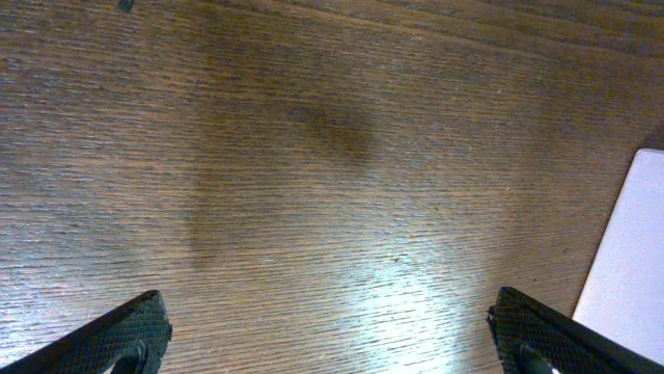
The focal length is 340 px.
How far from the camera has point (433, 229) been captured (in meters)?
0.14

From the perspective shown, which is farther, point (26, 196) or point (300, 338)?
point (300, 338)

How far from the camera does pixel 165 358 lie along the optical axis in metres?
0.12

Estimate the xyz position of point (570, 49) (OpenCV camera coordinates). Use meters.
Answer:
(0.092, -0.054, 0.130)

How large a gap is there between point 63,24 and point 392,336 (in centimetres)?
15.5

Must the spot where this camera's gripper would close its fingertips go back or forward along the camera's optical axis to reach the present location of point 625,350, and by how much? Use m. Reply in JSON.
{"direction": "back", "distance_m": 0.034}

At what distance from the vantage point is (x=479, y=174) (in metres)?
0.14

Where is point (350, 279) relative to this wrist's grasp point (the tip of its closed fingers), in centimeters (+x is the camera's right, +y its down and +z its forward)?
(0.8, 0.2, 3.7)

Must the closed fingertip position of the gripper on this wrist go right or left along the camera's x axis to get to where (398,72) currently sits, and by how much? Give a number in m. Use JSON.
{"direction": "right", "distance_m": 0.023}

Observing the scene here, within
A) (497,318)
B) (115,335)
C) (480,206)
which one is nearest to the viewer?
(115,335)

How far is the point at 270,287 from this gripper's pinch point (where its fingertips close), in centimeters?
3.6

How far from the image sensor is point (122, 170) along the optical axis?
98 mm

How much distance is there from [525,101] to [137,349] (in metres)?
0.15

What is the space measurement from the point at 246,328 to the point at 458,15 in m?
0.13

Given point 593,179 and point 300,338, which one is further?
point 593,179

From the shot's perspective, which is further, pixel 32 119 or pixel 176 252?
pixel 176 252

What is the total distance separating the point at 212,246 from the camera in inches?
4.44

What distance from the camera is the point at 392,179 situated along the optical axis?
0.408 ft

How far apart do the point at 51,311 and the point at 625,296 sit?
228 millimetres

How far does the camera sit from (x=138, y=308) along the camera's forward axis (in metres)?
0.08

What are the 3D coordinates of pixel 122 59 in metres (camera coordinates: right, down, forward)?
(-0.057, -0.035, 0.091)

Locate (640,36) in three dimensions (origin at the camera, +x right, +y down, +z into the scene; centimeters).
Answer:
(12.7, -6.2, 13.8)

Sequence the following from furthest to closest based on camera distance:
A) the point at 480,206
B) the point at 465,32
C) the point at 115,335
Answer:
1. the point at 480,206
2. the point at 465,32
3. the point at 115,335

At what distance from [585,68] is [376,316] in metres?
0.13

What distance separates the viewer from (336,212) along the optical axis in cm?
12.2

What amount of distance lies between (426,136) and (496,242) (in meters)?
0.06

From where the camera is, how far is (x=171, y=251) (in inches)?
4.30
